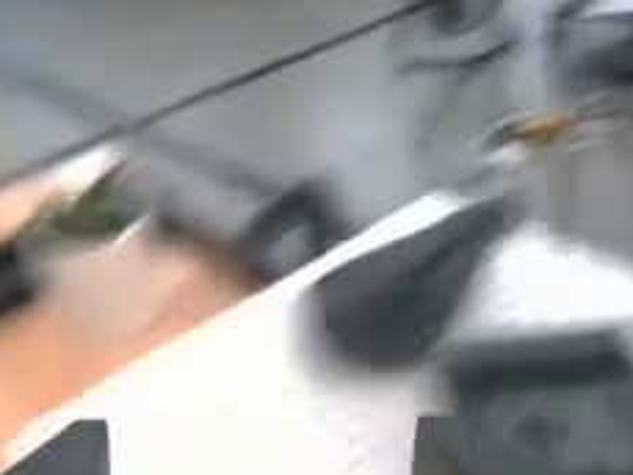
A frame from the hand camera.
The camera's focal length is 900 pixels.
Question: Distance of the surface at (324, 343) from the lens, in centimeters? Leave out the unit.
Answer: 31.4

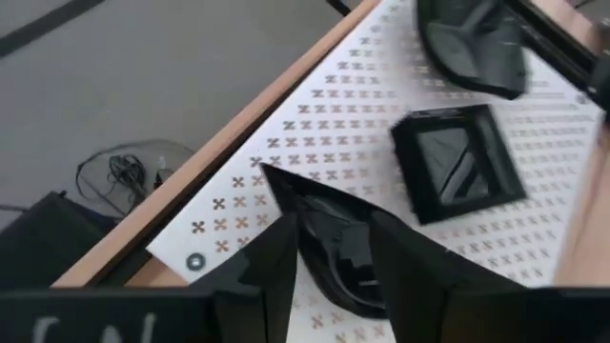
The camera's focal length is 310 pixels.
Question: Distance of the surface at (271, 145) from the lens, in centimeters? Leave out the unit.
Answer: 17.6

